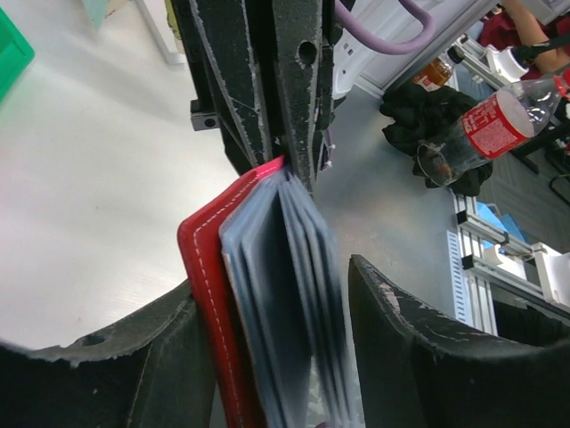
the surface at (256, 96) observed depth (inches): 6.1
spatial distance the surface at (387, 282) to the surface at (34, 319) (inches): 16.0
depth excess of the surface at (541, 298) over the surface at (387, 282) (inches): 30.1
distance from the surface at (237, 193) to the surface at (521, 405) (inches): 3.8
